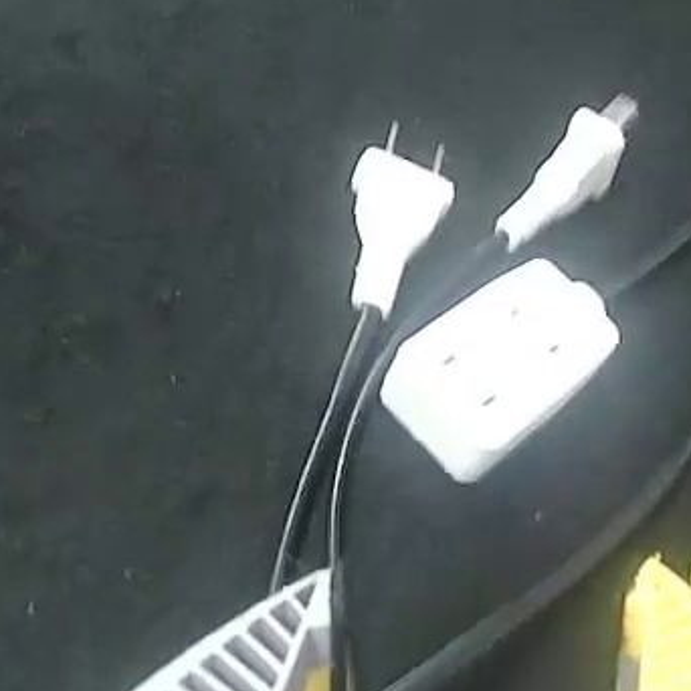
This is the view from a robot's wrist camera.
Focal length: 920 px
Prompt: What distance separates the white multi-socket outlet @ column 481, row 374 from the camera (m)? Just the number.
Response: 0.187

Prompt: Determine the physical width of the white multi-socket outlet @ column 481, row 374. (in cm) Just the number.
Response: 3.1

